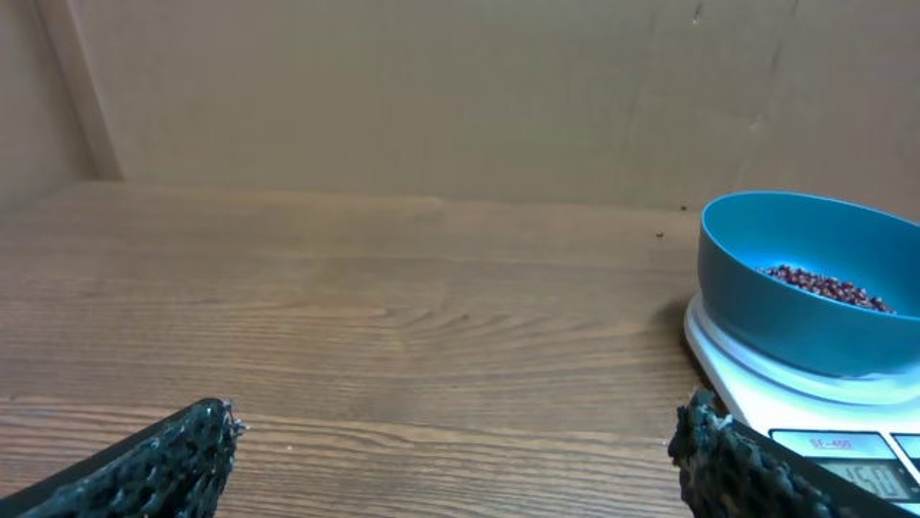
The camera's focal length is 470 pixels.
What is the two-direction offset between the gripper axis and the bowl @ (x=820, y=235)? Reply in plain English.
You'd move 28.9 cm right and 7.4 cm down.
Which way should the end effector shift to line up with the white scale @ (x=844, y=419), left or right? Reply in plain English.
Pretty sure it's right.
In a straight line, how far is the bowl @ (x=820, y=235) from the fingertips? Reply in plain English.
roughly 40.5 cm
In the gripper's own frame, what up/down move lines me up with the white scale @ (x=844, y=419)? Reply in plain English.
You'd move 13.7 cm down.
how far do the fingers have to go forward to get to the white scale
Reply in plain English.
Around 13.9 cm to go.
